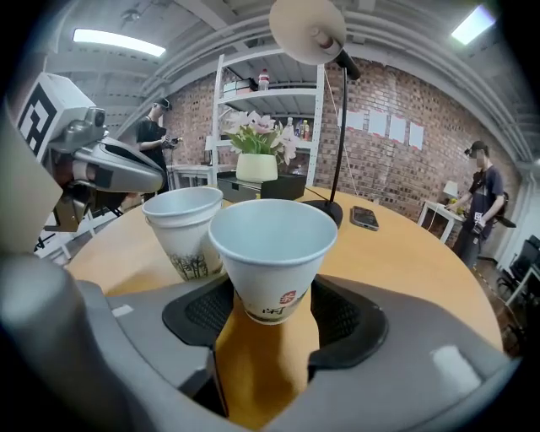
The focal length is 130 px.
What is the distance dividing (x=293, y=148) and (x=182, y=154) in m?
2.657

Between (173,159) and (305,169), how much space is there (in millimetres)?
2617

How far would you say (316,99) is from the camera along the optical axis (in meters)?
0.705

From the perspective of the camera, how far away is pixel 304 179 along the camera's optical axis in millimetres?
441

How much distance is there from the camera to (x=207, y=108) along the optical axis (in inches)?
61.55

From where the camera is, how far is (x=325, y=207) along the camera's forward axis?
12.91 inches

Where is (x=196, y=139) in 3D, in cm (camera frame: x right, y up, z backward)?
(-131.9, 127.1, -183.4)

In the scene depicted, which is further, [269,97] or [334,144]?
[334,144]

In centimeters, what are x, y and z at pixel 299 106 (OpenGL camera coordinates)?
(27.3, 104.5, -102.1)

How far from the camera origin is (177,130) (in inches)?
74.02

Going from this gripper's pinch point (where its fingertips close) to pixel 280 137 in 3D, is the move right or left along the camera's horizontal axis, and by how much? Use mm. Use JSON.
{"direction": "right", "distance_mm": 29}

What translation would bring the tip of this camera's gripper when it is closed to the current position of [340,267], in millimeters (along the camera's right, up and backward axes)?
(107, -28, -58)

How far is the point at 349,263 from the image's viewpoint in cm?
17.2

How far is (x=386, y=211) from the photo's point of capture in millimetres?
426

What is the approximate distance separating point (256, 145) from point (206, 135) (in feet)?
6.817

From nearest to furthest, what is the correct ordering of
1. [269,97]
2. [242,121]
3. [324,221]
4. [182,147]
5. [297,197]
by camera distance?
[324,221]
[242,121]
[297,197]
[269,97]
[182,147]

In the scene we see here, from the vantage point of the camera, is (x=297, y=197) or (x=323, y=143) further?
(x=323, y=143)

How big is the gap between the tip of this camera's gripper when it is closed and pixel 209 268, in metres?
0.054

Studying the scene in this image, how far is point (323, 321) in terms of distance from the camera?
0.068m

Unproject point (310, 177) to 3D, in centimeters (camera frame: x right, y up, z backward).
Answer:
(29.6, 27.5, -95.1)

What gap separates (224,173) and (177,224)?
360 mm

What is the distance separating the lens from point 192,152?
6.390 feet

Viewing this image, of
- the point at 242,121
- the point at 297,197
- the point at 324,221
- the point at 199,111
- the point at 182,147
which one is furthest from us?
the point at 182,147

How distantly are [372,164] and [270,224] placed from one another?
1.706 metres

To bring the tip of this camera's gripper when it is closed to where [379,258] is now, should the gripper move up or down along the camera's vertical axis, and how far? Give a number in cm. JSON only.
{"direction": "down", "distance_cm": 2.9}

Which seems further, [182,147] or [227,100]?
[182,147]

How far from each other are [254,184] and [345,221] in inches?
10.11
